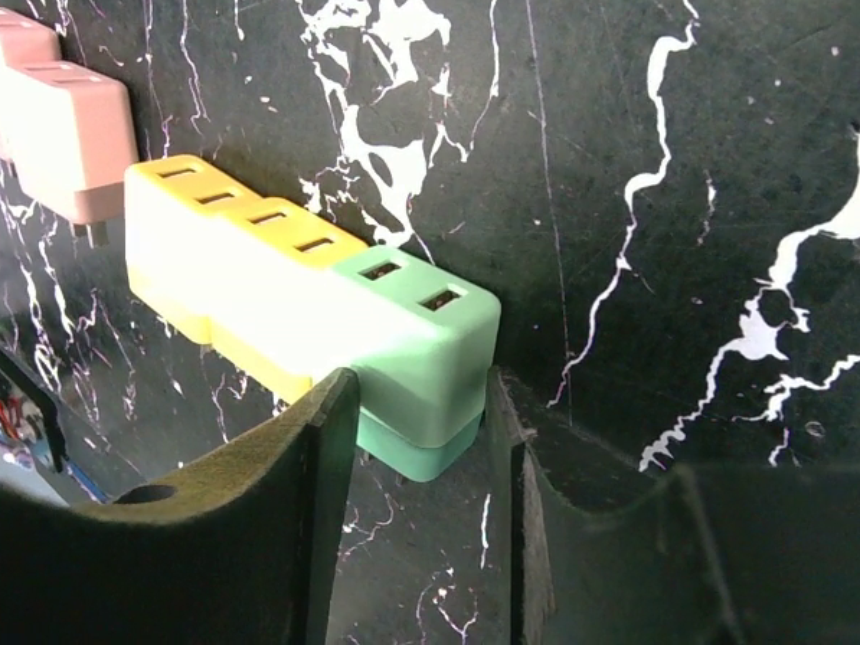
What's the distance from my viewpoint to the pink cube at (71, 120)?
About 19.4 centimetres
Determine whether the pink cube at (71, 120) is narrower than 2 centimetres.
No
